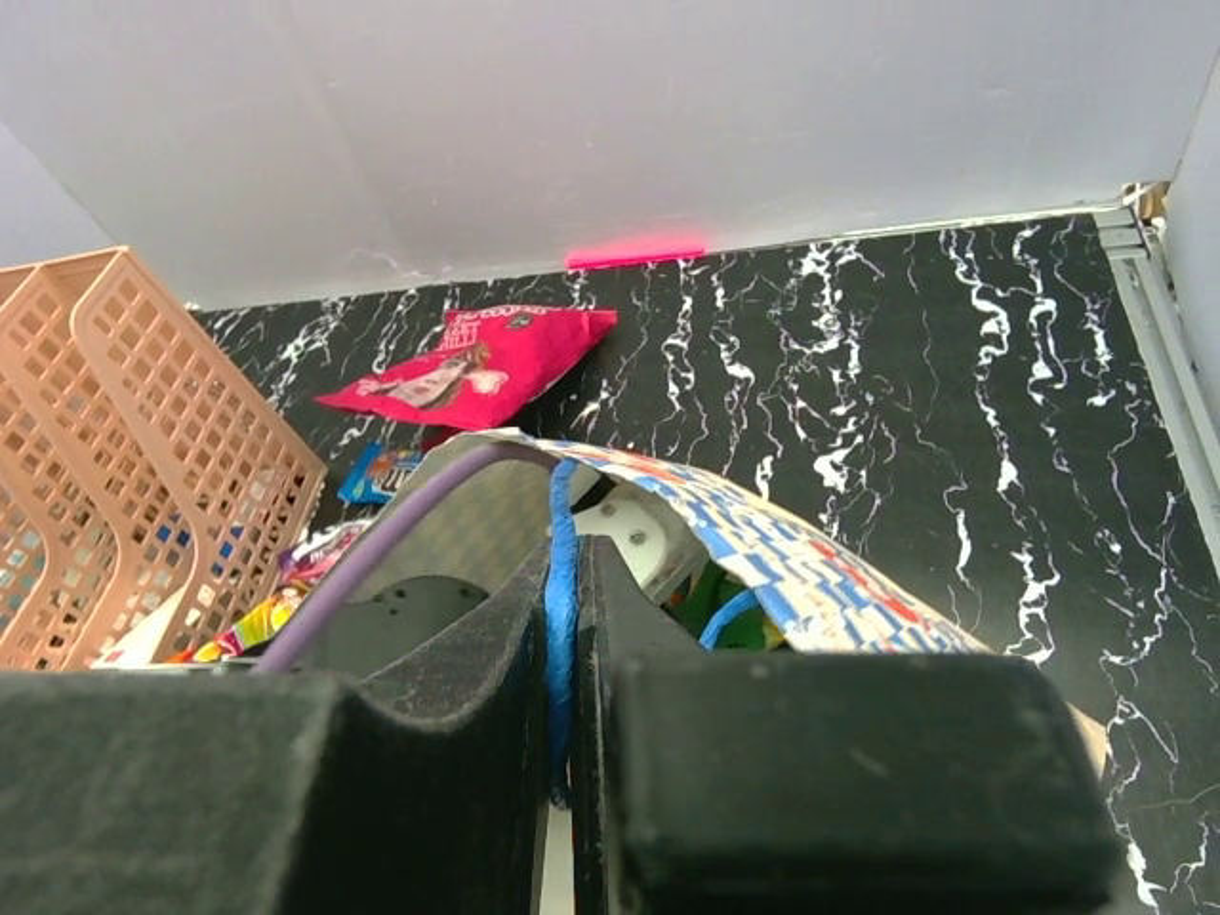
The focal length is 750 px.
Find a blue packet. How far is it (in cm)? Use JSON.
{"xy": [384, 467], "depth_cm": 69.8}
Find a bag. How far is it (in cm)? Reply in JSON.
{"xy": [502, 353], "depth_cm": 64.8}
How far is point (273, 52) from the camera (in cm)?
73.2
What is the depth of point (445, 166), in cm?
79.9
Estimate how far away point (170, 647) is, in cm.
55.8
